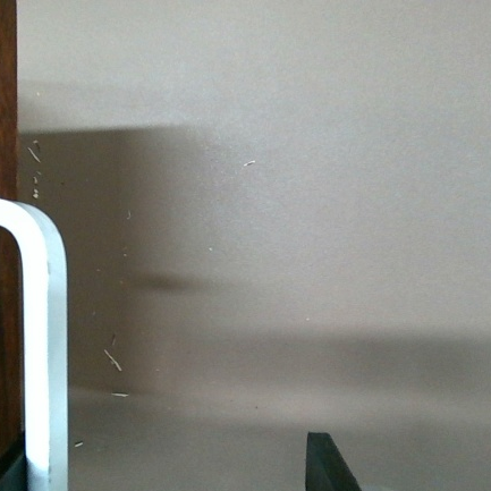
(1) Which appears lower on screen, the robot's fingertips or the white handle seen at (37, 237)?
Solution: The robot's fingertips.
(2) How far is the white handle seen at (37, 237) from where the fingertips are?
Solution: Approximately 93 mm.
